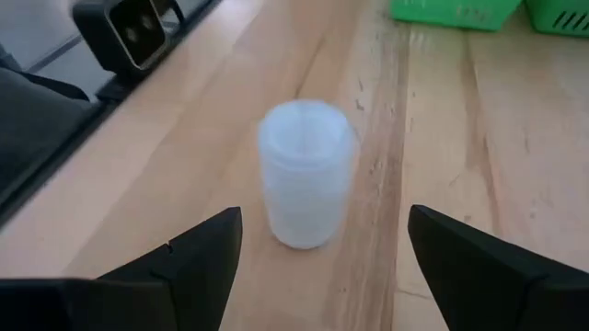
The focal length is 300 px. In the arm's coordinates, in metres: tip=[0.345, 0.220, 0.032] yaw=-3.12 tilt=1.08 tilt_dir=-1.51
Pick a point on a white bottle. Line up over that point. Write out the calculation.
White bottle: pixel (306, 133)
Going straight down, the gripper lands at: (325, 217)
Offset right in the picture ≈ -0.006 m
Offset up in the picture ≈ 0.011 m
Picture right, in the arm's axes = (cos(yaw), sin(yaw)) = (cos(-3.12), sin(-3.12)) = (-1.000, -0.022)
Picture up, in the arm's axes = (-sin(yaw), cos(yaw)) = (0.022, -1.000)
Move = offset right · picture right + offset up · picture up = -0.006 · (-1.000, -0.022) + 0.011 · (0.022, -1.000) = (0.006, -0.011) m
Goal = tip + move = (0.345, 0.220) + (0.006, -0.011) = (0.351, 0.209) m
Length of the move = √(0.006² + (-0.011)²) = 0.013 m
Lined up already (within 0.02 m)? 0.013 < 0.02, so yes
